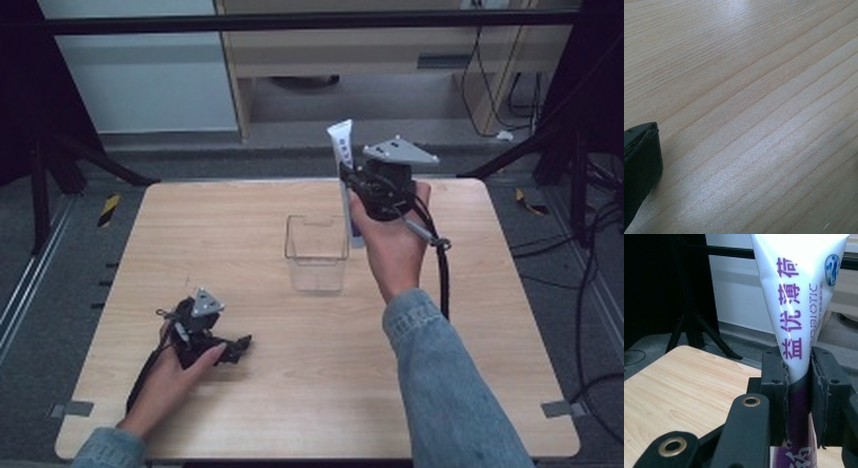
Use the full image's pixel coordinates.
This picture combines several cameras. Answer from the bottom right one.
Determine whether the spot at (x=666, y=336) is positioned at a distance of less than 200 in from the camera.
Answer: Yes.
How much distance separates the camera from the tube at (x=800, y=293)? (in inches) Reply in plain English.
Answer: The tube at (x=800, y=293) appears at a camera distance of 3.2 in.
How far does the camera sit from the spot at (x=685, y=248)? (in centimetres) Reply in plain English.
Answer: The distance between the lens and the spot at (x=685, y=248) is 131.6 cm.
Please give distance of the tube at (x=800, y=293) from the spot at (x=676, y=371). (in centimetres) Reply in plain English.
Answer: The estimated distance from the spot at (x=676, y=371) to the tube at (x=800, y=293) is 52.2 cm.
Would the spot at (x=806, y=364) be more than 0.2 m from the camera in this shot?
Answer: No.
